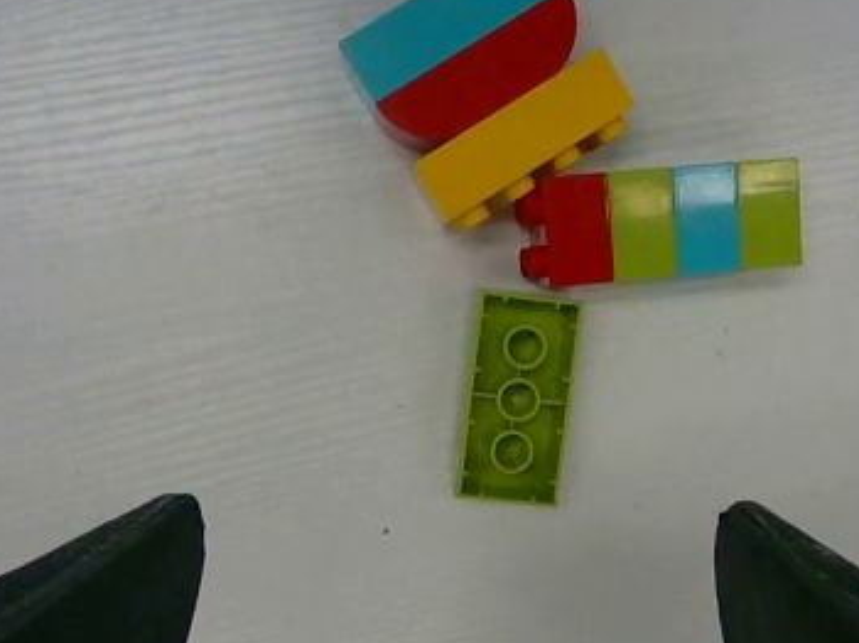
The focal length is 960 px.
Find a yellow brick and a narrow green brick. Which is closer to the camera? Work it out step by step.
Yellow brick: pixel (465, 175), depth ~ 26.8 cm
Narrow green brick: pixel (526, 334), depth ~ 29.6 cm
Compare the depths: 26.8 < 29.6
Closer to the camera: yellow brick
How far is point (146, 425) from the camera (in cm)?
29.7
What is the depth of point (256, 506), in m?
0.304
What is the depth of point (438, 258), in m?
0.300
